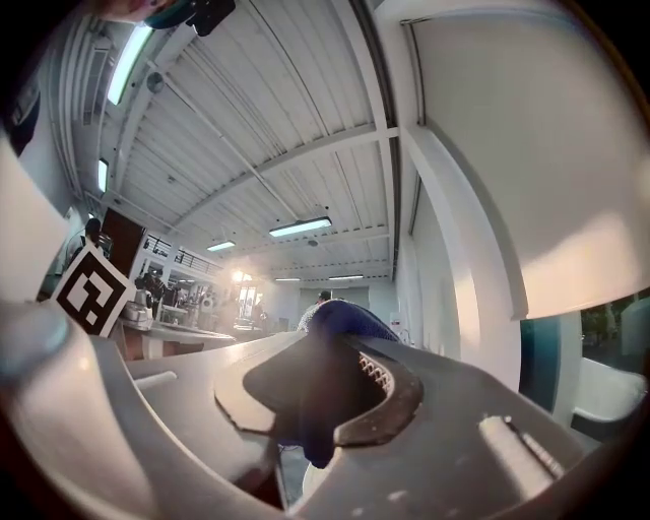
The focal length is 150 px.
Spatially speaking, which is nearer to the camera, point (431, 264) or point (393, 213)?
point (431, 264)

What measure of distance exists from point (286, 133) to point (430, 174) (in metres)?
1.481

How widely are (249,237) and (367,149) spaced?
122.03 inches

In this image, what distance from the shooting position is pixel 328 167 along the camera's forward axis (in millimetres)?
1761

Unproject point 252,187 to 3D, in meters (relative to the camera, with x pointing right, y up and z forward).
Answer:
(-1.069, 1.080, 2.072)

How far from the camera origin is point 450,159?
0.666 metres

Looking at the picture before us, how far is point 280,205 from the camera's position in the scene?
245.4 cm

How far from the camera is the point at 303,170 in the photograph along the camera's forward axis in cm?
181.9

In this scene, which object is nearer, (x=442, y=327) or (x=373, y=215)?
(x=442, y=327)

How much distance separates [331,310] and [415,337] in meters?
2.330

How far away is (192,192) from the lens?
6.873ft

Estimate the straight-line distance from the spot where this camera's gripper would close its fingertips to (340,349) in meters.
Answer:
0.024

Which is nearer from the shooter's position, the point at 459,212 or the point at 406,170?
the point at 459,212

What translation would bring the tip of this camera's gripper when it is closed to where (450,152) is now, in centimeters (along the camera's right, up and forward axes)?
(77.4, 69.5, 55.1)

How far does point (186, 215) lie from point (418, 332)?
467.9 centimetres

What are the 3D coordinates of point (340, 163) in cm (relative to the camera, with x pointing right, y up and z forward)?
(21.2, 117.5, 169.3)

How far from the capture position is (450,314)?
969 millimetres

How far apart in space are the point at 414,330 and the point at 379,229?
1.858 meters

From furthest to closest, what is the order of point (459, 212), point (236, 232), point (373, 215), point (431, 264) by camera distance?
1. point (236, 232)
2. point (373, 215)
3. point (431, 264)
4. point (459, 212)

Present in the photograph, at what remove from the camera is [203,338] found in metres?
0.120

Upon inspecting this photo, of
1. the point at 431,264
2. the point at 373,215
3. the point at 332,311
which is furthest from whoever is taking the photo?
the point at 373,215

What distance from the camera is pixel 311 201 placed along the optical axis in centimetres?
234.9

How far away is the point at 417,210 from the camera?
1763 millimetres

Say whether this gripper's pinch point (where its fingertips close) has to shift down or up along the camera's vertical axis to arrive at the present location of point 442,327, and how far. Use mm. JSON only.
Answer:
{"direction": "down", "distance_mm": 567}

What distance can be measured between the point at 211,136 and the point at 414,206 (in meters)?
2.676

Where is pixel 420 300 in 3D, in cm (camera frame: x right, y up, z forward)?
(137.3, -57.9, 191.4)

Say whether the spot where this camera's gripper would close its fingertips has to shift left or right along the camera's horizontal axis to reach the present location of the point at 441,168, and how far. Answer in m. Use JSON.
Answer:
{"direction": "right", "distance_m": 0.684}
